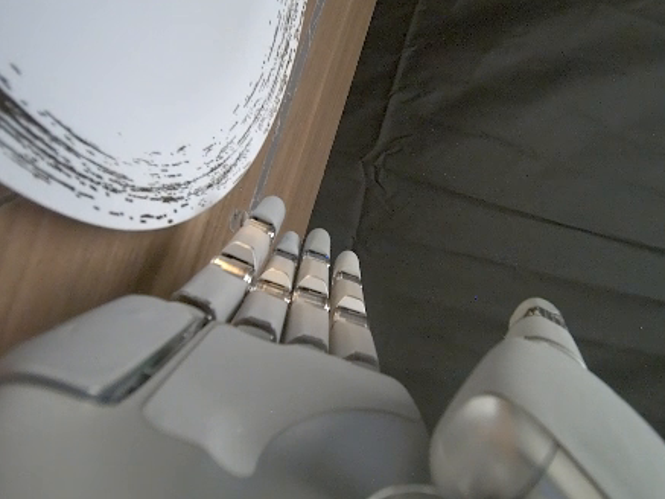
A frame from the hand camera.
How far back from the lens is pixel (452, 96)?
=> 603 mm.
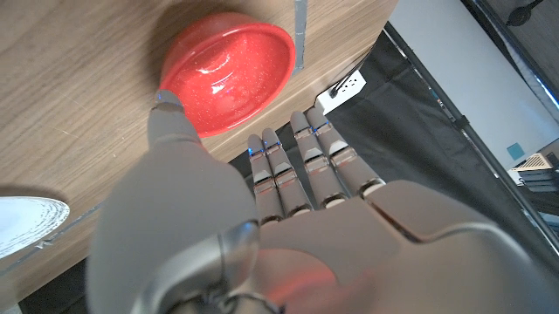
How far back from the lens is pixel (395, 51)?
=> 555 mm.
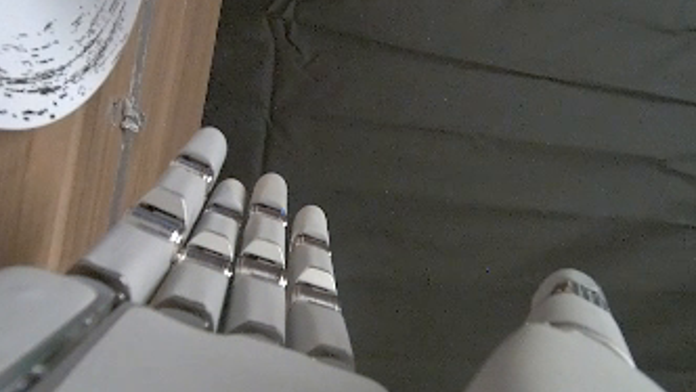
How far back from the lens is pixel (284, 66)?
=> 602 mm.
